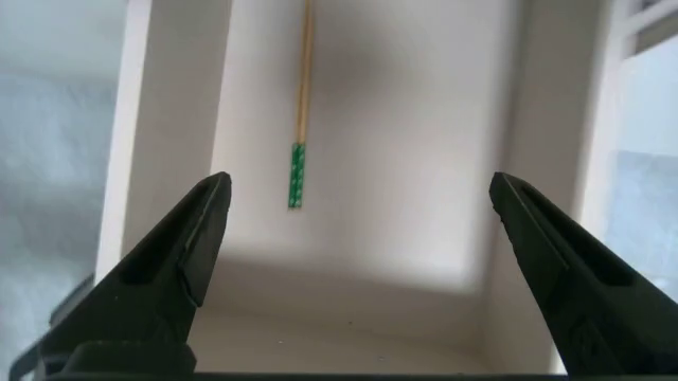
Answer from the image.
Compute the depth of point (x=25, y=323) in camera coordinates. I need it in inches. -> Point (x=25, y=323) sits about 31.3 inches away.
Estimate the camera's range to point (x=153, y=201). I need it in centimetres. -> Depth: 31.0 centimetres.
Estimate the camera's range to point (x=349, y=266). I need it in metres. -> It's about 0.400 metres away.
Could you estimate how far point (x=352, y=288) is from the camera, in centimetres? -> 39.7 centimetres, roughly.
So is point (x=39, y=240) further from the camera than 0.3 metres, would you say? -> Yep.
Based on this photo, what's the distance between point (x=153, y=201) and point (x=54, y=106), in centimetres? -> Best guess: 70.8 centimetres.
